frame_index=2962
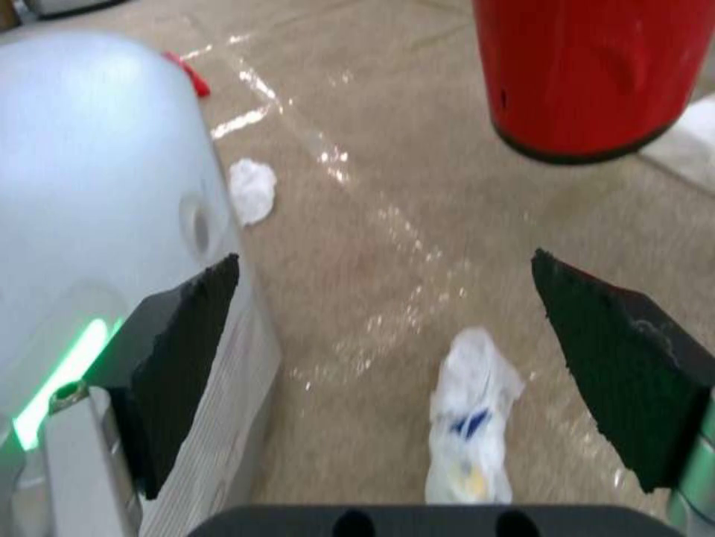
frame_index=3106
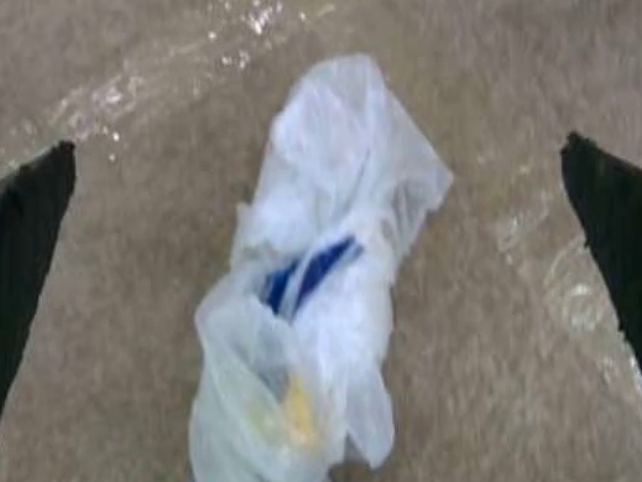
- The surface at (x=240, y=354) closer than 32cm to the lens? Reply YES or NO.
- YES
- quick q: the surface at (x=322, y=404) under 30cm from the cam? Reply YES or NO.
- YES
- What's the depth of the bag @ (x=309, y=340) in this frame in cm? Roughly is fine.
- In camera coordinates, the bag @ (x=309, y=340) has a depth of 18cm.
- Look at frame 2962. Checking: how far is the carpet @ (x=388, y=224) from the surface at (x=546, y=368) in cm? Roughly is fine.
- Measured in 3D, the distance from the carpet @ (x=388, y=224) to the surface at (x=546, y=368) is 25cm.
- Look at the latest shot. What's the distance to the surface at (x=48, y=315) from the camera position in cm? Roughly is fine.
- The surface at (x=48, y=315) sits 24cm from the camera.
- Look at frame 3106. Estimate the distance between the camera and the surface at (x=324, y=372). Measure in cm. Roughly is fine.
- Along the camera's viewing axis, the surface at (x=324, y=372) is 18cm out.
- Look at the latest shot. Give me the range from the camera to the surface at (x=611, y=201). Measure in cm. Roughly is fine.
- From where the picture was taken, the surface at (x=611, y=201) is about 11cm away.
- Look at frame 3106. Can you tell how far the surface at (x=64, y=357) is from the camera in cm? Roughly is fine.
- Looking through the camera, the surface at (x=64, y=357) is about 23cm away.
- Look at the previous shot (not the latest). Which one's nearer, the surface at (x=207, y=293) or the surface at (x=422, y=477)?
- Measured from the camera, the closer of the surface at (x=207, y=293) and the surface at (x=422, y=477) is the surface at (x=207, y=293).
